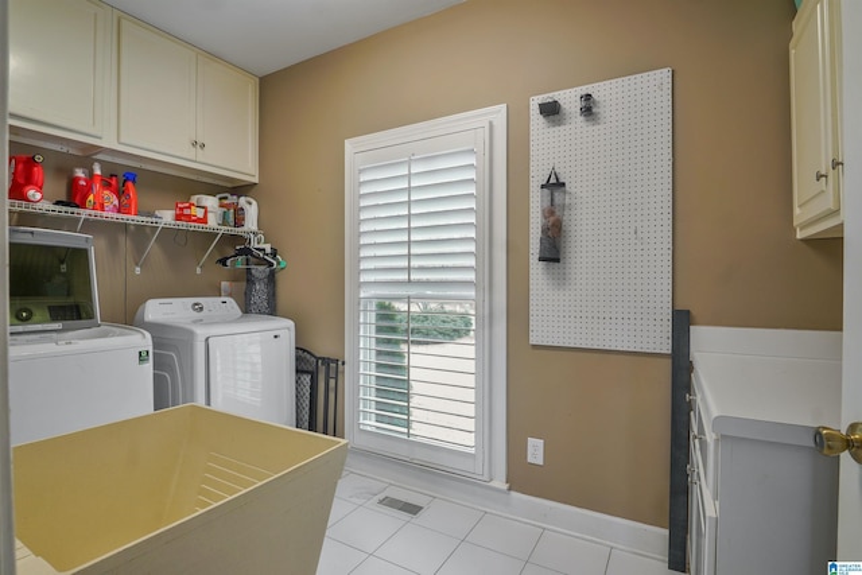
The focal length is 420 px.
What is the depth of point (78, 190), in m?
2.322
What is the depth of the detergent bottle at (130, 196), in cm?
248.6
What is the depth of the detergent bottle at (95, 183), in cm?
233.0
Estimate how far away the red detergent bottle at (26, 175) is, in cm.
208.2
